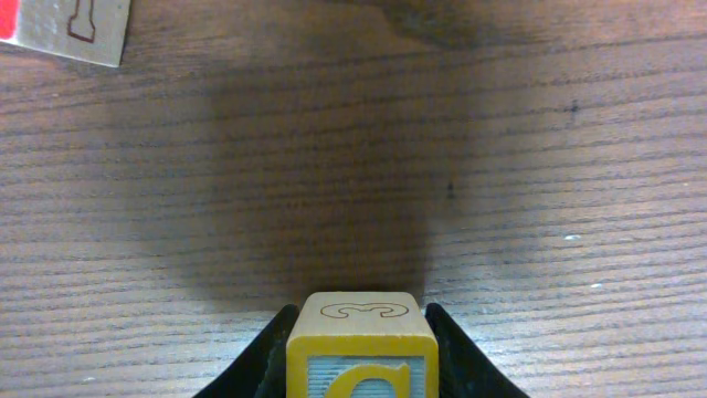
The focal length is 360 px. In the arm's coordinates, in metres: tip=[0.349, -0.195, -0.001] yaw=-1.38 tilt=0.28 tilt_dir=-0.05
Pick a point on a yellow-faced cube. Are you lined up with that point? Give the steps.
Yellow-faced cube: at (361, 343)
Spot straight below the gripper: (352, 326)
Error right in the picture ≈ 0.001 m
Error up in the picture ≈ 0.009 m, ignoring height (the point only appears below the landing spot because of the viewpoint)
Picture right, in the arm's axes = (cos(yaw), sin(yaw)) = (cos(-1.38), sin(-1.38)) = (0.190, -0.982)
Picture up, in the arm's axes = (-sin(yaw), cos(yaw)) = (0.982, 0.190)
Move = error right × picture right + error up × picture up = 0.001 × (0.190, -0.982) + 0.009 × (0.982, 0.190) = (0.009, 0.001) m
Goal = tip + move = (0.349, -0.195) + (0.009, 0.001) = (0.358, -0.194) m
Length of the move = √(0.009² + 0.001²) = 0.009 m
Lined up (within 0.02 m)? 0.009 < 0.02, so yes
